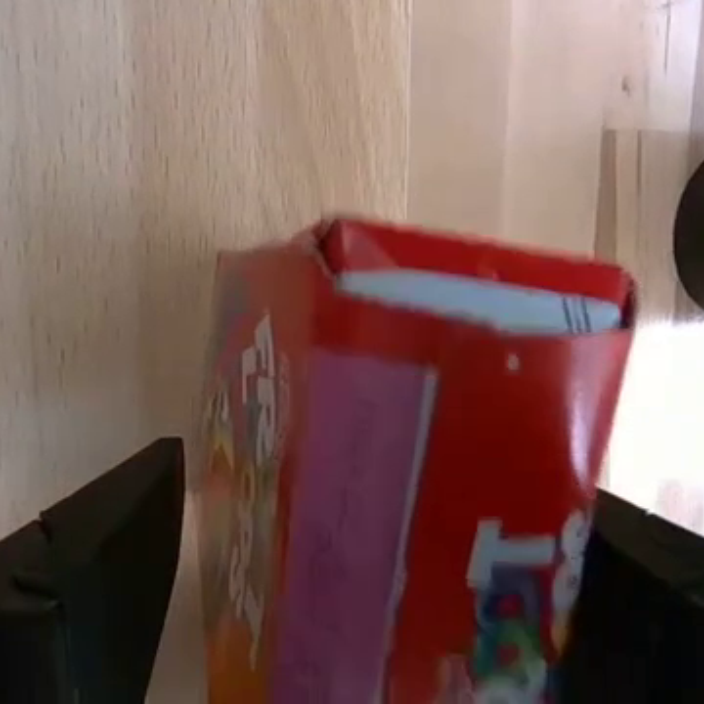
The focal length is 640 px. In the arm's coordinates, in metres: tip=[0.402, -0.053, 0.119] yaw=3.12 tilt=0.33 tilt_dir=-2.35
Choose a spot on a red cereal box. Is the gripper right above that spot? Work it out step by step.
Red cereal box: at (417, 450)
Spot straight below the gripper: (331, 462)
Gap right in the image ≈ -0.006 m, ignoring height (the point only appears right of the landing spot because of the viewpoint)
Gap up in the image ≈ 0.015 m
Image right, in the arm's axes = (cos(yaw), sin(yaw)) = (cos(3.12), sin(3.12)) = (-1.000, 0.022)
Image up, in the arm's axes = (-sin(yaw), cos(yaw)) = (-0.022, -1.000)
Move = gap right × image right + gap up × image up = -0.006 × (-1.000, 0.022) + 0.015 × (-0.022, -1.000) = (0.006, -0.015) m
New position = tip + move = (0.402, -0.053) + (0.006, -0.015) = (0.408, -0.068) m
Distance to move = √(0.006² + (-0.015)²) = 0.016 m
Lined up (within 0.02 m)? 0.016 < 0.02, so yes
